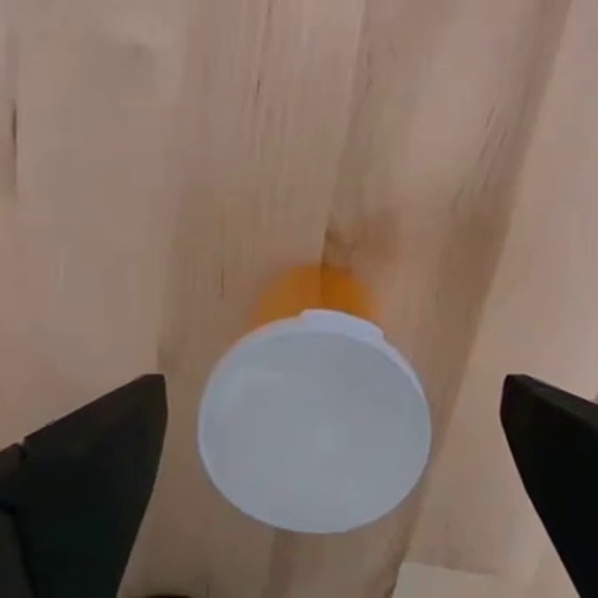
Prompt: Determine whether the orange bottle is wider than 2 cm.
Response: Yes

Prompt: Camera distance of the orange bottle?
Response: 10 cm

